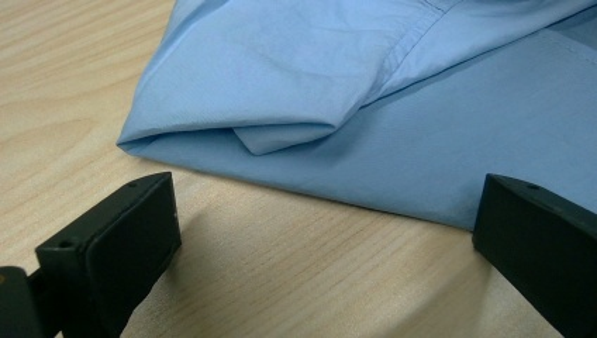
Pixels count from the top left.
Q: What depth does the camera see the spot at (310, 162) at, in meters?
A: Roughly 0.106m
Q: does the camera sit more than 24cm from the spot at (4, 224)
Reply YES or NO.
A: NO
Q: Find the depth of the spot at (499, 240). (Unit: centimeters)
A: Roughly 7.7cm
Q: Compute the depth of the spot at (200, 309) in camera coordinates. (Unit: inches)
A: Roughly 3.5in
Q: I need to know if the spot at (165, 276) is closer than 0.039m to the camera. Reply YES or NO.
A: NO
